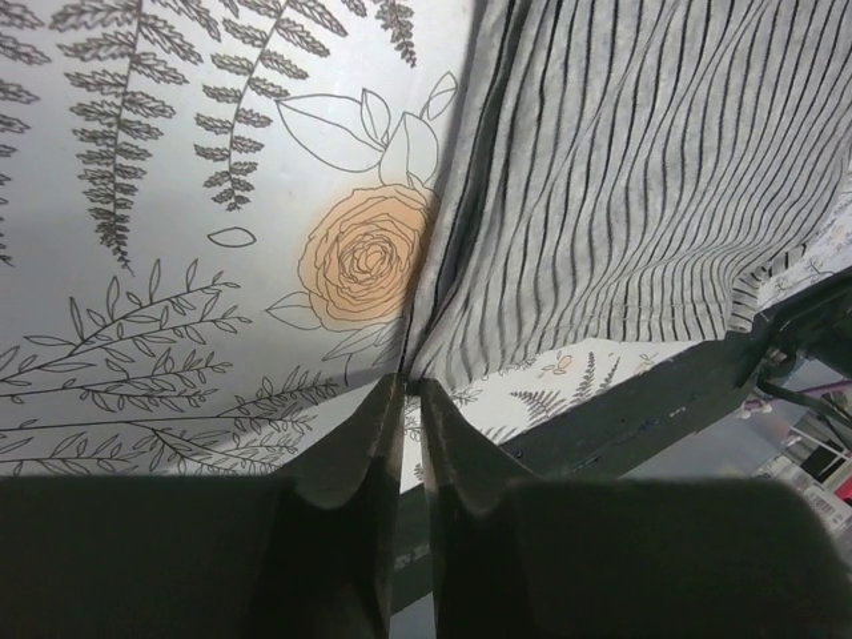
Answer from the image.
Please report the left/right offset of the striped fabric at column 652, row 149 from the gripper.
2.8 inches to the right
How far does the striped fabric at column 652, row 149 lie from the point of view of this shot?
Around 6.0 inches
